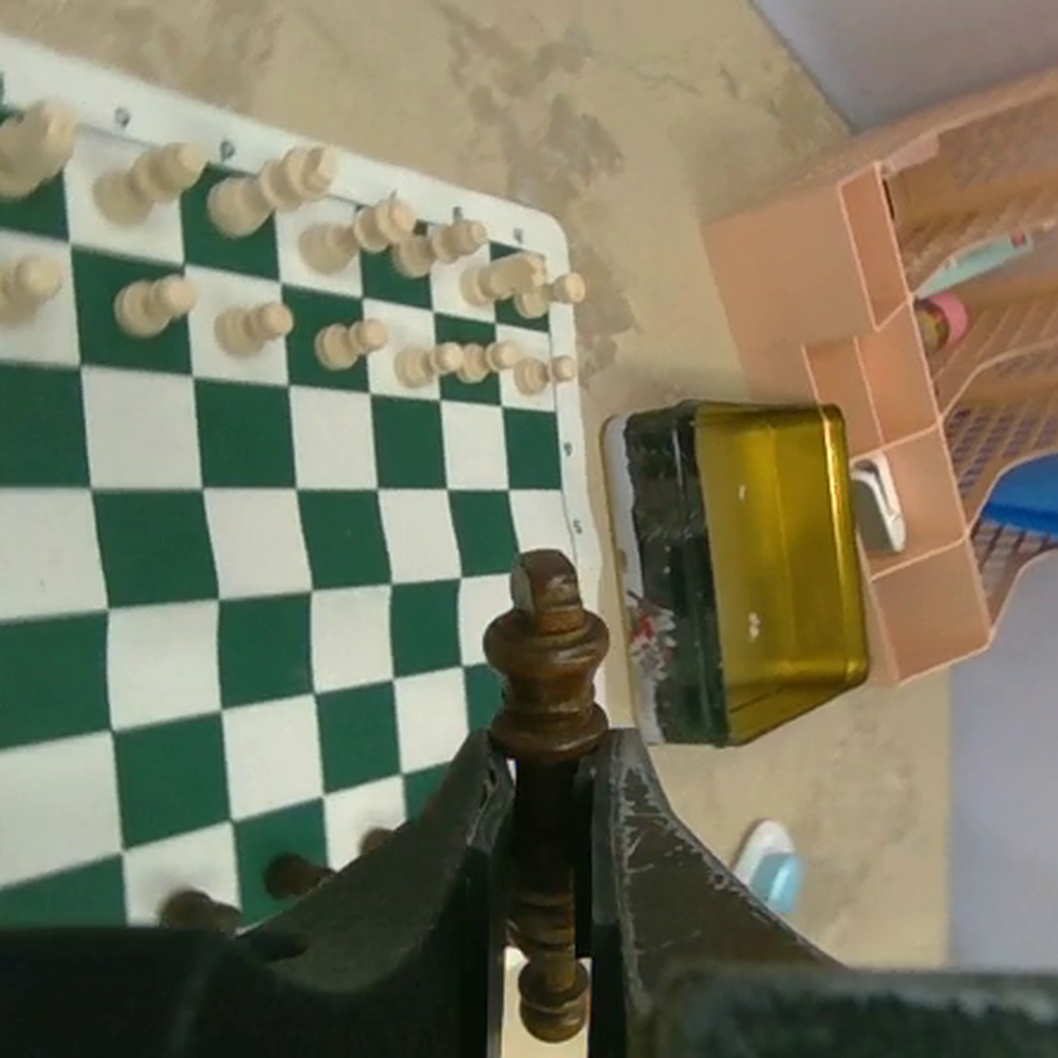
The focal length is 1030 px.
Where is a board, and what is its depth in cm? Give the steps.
Position in the image: (98, 564)
Opposite edges: (91, 64), (175, 890)
Size in the image = sqrt((175 - 91)^2 + (890 - 64)^2) = 830 px
Actual size: about 25.8 cm
Depth = focal length * actual size / size in the image = 1030 * 25.8 / 830 = 32.0 cm
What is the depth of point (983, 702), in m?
0.92
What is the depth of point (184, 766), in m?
0.33
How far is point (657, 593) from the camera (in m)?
0.51
